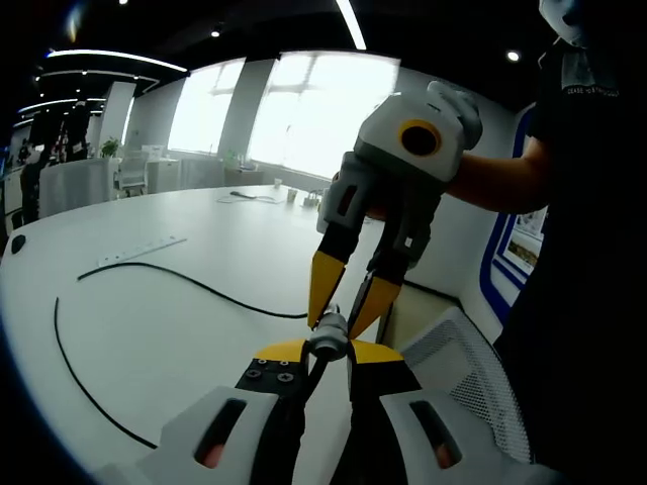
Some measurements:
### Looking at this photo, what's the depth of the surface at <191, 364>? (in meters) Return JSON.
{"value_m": 0.220}

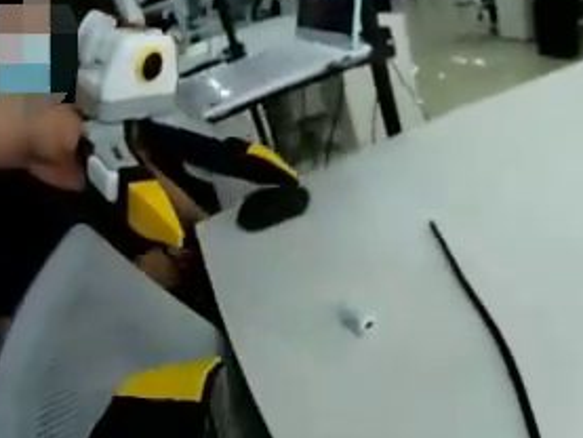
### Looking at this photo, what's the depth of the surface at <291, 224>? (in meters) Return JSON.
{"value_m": 0.555}

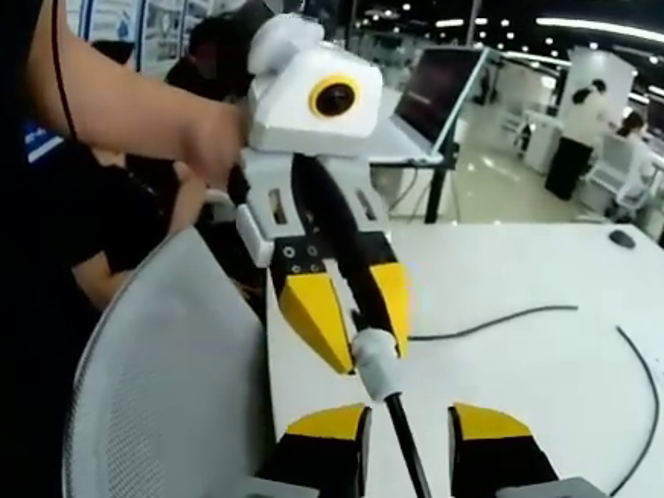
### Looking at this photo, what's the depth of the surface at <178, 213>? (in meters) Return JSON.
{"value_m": 0.719}

